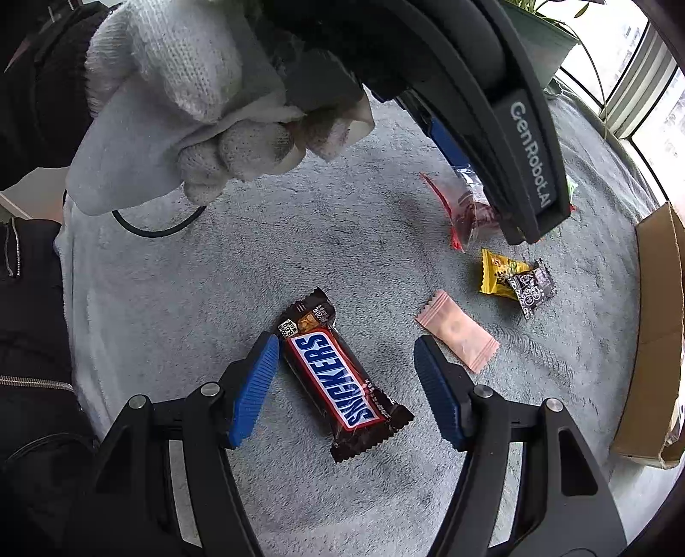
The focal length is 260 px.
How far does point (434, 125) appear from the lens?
12.4cm

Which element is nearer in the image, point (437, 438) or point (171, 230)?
point (437, 438)

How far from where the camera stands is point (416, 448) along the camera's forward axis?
4.37 inches

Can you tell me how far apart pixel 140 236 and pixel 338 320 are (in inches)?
6.36

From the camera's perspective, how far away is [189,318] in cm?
13.6

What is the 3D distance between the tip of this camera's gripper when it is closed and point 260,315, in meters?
0.048

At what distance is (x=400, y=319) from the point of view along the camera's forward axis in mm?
135

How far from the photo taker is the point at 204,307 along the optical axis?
0.138m

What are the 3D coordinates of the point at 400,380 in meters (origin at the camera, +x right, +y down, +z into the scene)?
(0.029, 0.056, 0.124)

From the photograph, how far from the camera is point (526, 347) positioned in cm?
12.3

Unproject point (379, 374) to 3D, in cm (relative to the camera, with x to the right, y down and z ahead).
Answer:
(1.8, 5.2, 12.6)

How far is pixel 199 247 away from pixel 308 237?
72mm

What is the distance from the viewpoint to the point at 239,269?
0.145 m

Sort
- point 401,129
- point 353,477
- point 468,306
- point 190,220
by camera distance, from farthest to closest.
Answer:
point 401,129 → point 190,220 → point 468,306 → point 353,477

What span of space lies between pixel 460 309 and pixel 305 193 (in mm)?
116

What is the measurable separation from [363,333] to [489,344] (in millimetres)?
71

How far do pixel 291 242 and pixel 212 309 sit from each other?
0.061 metres

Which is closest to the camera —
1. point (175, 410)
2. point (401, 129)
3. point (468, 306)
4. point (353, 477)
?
point (175, 410)

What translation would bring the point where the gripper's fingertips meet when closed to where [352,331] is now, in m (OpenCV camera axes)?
(0.003, -0.005, 0.004)

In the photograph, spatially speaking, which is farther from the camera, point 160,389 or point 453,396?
point 160,389

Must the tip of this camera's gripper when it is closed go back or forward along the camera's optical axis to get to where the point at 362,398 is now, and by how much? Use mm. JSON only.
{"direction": "back", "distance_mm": 21}

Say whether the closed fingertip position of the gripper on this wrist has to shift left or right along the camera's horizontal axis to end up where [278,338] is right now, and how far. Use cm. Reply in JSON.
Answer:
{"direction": "left", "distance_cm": 3.4}

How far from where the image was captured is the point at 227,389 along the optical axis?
7.5 cm

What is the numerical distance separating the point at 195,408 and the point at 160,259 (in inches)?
5.07

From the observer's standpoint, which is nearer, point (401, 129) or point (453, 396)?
point (453, 396)

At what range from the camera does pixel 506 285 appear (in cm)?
13.1

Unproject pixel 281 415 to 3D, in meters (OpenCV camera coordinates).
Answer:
(-0.032, 0.074, 0.119)
